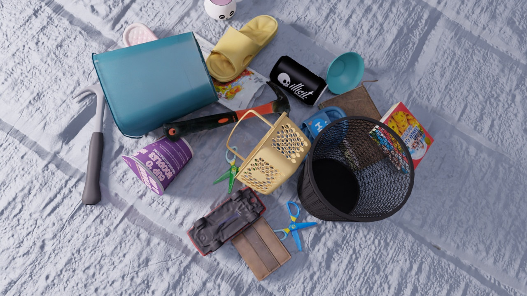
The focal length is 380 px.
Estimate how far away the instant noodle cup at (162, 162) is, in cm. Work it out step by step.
Edges: (138, 178), (184, 138)
Actual size across the view ~ 14.6 cm
Size in the image = sqrt((184 - 138)**2 + (178 - 138)**2) = 61 px
Depth = focal length * actual size / size in the image = 380 * 14.6 / 61 = 91.0 cm
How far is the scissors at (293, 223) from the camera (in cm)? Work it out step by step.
Edges: (299, 207), (280, 240)
Actual size across the view ~ 9.5 cm
Size in the image = sqrt((299 - 280)**2 + (240 - 207)**2) = 38 px
Depth = focal length * actual size / size in the image = 380 * 9.5 / 38 = 95.0 cm
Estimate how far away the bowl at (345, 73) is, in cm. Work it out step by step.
Edges: (345, 52), (345, 92)
Actual size across the view ~ 11.0 cm
Size in the image = 92 - 52 = 40 px
Depth = focal length * actual size / size in the image = 380 * 11.0 / 40 = 104.5 cm
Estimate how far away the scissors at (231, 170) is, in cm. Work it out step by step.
Edges: (234, 146), (229, 193)
Actual size across the view ~ 12.1 cm
Size in the image = sqrt((234 - 229)**2 + (193 - 146)**2) = 47 px
Depth = focal length * actual size / size in the image = 380 * 12.1 / 47 = 97.8 cm
